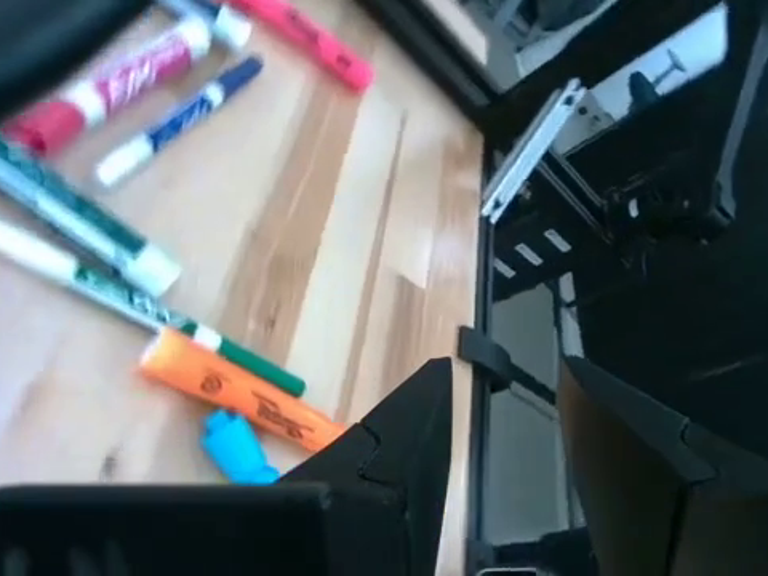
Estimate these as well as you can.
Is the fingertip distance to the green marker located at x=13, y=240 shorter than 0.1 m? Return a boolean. false
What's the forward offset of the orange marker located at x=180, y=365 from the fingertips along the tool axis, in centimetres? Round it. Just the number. 9
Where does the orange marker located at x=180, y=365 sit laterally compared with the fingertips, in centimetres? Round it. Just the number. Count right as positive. -12
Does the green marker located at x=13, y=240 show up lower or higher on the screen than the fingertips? higher
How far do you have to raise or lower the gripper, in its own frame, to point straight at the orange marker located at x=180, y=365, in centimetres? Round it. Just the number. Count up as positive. -4
